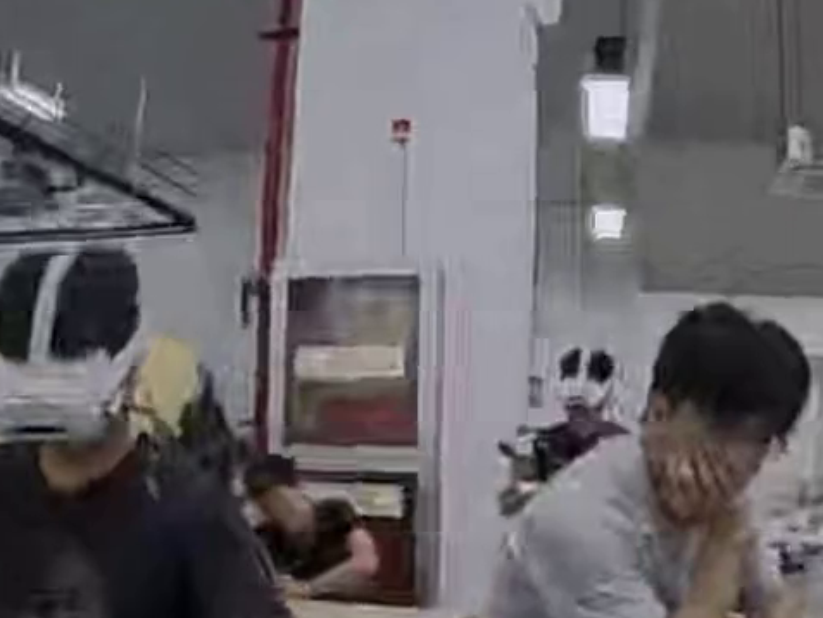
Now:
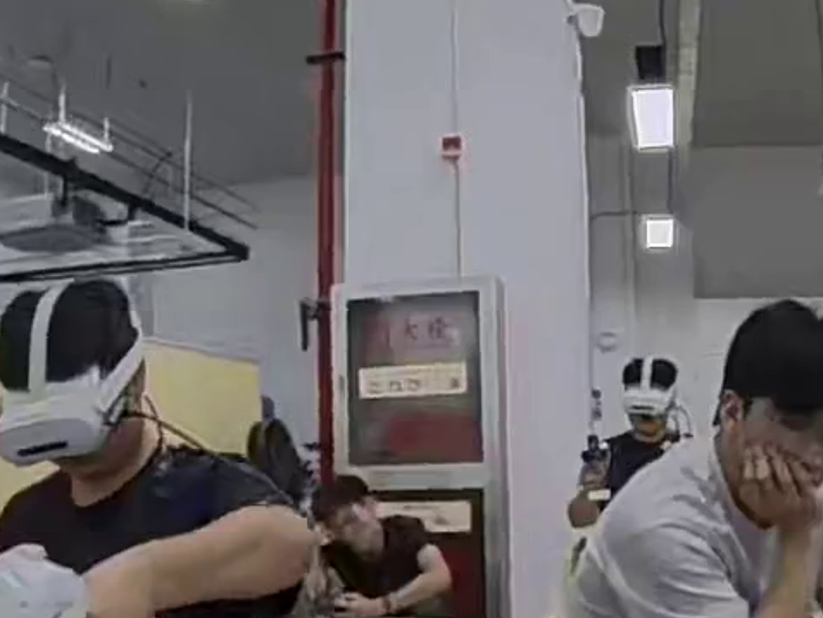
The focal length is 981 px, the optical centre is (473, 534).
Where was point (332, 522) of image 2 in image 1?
[264, 502]
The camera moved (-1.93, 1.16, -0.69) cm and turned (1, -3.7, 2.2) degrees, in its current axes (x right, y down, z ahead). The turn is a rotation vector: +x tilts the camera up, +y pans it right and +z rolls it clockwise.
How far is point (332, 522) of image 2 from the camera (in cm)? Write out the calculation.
In image 1: (264, 502)
Lens distortion: small
With the camera's turn undone = (264, 502) rotated by (-1, 3.7, -2.2) degrees = (329, 526)
Shift in y = 526 − 522 = 4 px, too small to triangulate
Depth ≈ 333.9 cm
